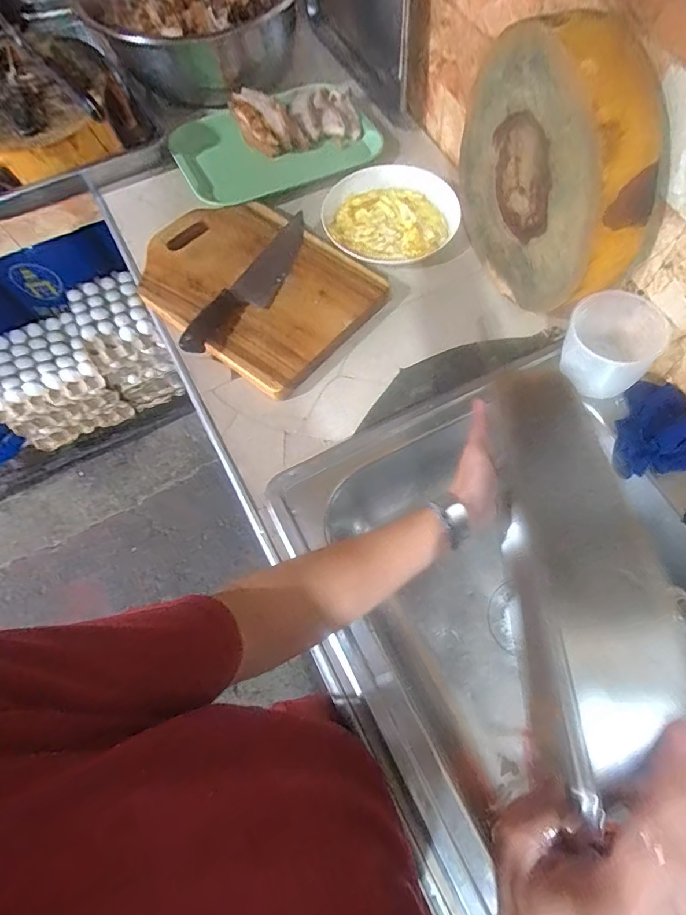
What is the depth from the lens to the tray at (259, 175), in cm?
80.8
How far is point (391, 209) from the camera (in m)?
0.73
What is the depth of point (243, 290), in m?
0.65
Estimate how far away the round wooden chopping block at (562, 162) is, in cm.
56.4
